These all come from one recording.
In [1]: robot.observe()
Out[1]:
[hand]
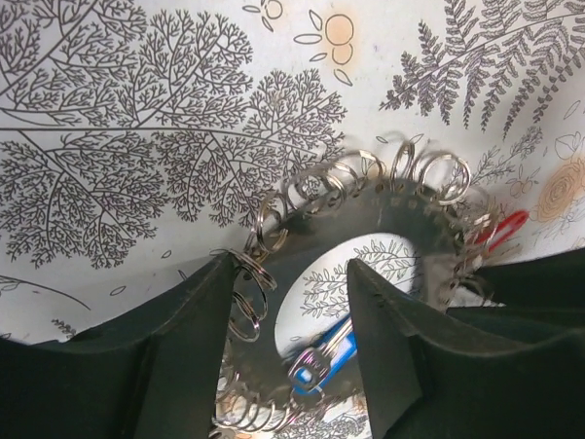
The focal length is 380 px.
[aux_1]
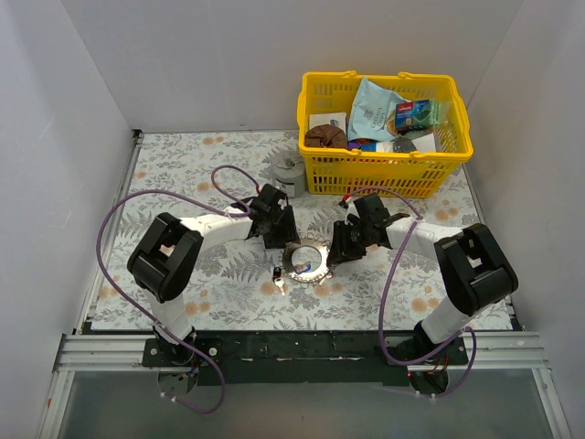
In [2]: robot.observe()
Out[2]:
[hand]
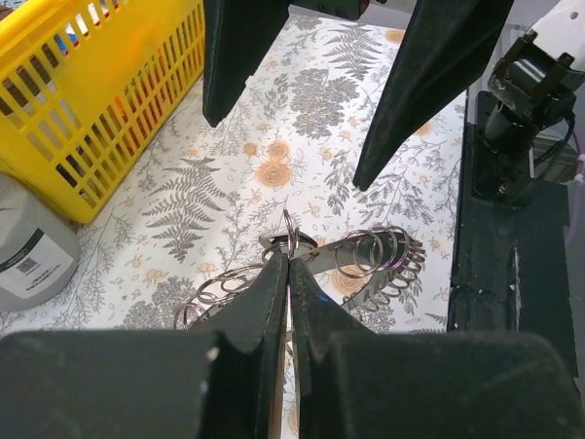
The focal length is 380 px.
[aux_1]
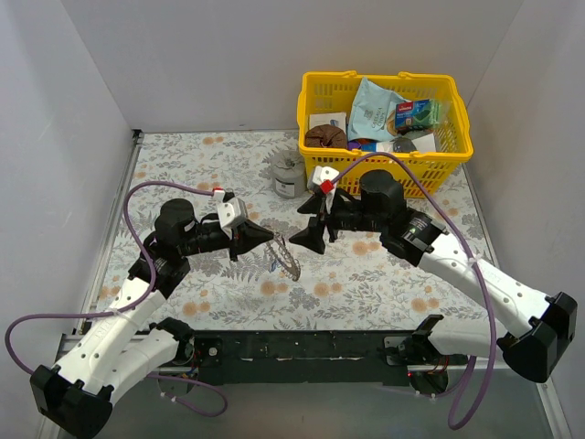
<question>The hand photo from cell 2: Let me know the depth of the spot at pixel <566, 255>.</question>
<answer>It's roughly 435 millimetres from the lens.</answer>
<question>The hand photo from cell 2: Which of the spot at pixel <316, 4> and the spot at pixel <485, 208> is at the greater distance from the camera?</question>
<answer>The spot at pixel <485, 208>, I'd say.</answer>
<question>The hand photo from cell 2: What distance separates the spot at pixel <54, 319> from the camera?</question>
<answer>I'd say 407 millimetres.</answer>
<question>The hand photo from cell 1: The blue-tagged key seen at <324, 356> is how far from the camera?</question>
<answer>It's about 205 millimetres away.</answer>
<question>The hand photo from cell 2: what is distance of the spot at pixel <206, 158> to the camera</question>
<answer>I'd say 521 millimetres.</answer>
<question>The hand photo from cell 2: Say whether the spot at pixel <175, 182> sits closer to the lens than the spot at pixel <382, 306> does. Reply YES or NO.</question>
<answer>NO</answer>
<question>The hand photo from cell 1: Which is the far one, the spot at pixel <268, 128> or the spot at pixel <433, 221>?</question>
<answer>The spot at pixel <433, 221>.</answer>
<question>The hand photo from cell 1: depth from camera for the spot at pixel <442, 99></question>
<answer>Its depth is about 161 millimetres.</answer>
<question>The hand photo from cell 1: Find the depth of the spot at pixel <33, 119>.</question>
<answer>It's roughly 101 millimetres from the lens.</answer>
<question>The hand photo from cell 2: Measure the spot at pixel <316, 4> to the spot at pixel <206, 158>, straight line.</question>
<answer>360 millimetres or so.</answer>
